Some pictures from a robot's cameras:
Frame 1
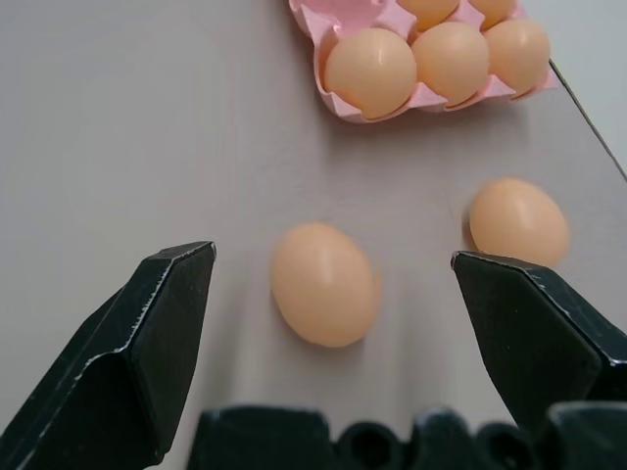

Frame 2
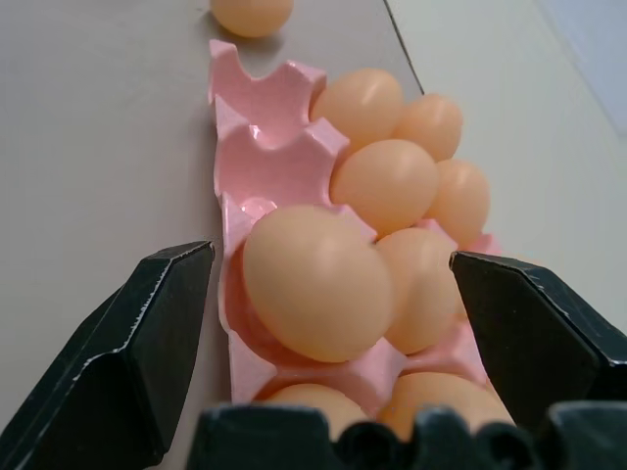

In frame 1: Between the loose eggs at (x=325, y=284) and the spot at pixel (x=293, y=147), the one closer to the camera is the loose eggs at (x=325, y=284).
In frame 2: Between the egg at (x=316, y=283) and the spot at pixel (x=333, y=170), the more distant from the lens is the spot at pixel (x=333, y=170).
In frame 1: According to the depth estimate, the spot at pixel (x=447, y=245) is 173 millimeters from the camera.
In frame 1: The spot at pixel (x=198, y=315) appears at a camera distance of 88 millimeters.
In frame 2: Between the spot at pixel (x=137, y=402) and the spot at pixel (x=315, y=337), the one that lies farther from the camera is the spot at pixel (x=315, y=337).
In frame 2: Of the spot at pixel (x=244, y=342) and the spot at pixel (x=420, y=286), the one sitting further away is the spot at pixel (x=420, y=286).
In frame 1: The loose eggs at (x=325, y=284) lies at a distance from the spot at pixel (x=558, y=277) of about 69 millimeters.
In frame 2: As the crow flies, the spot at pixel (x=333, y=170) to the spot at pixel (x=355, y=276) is 67 millimeters.
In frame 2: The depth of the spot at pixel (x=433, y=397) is 117 millimeters.
